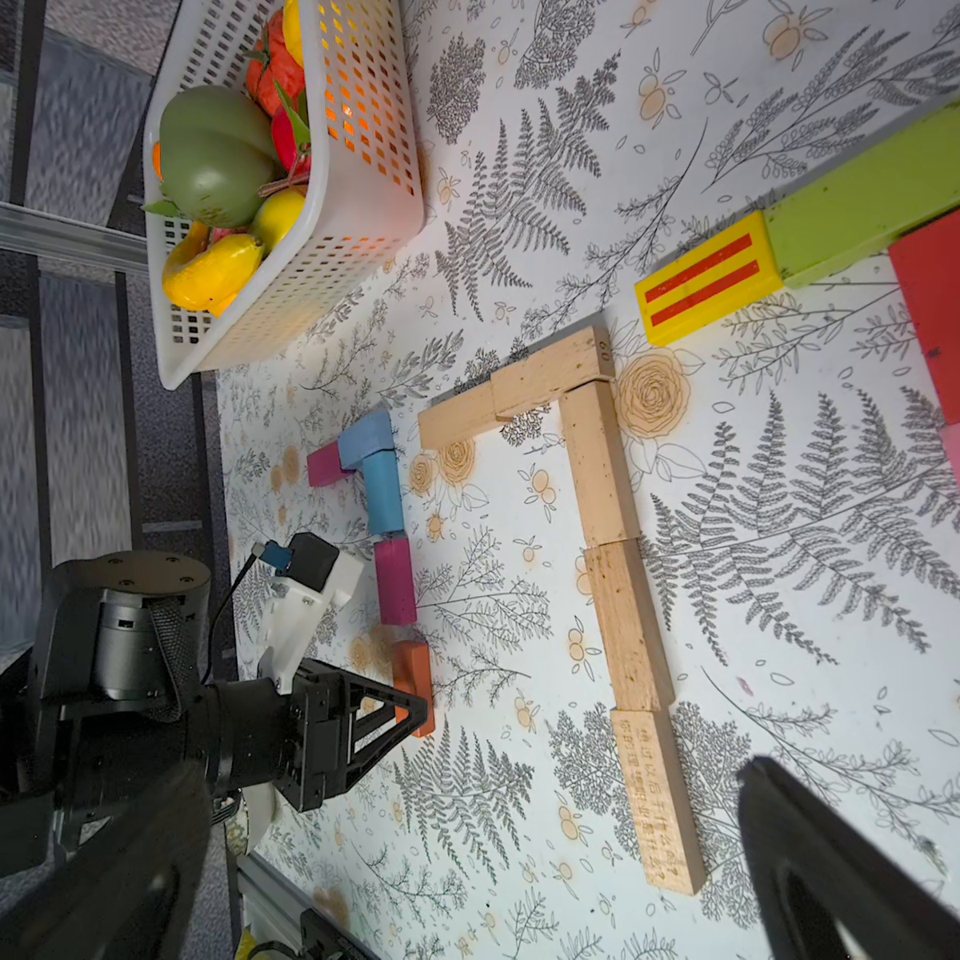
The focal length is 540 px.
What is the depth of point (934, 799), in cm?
18.9
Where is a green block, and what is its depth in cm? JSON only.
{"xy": [922, 171], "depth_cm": 17.7}
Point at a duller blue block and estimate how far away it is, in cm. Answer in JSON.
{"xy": [383, 494], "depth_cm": 41.8}
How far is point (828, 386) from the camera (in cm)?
21.0
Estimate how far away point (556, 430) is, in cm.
30.8
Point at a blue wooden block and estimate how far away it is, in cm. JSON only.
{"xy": [367, 434], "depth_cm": 42.8}
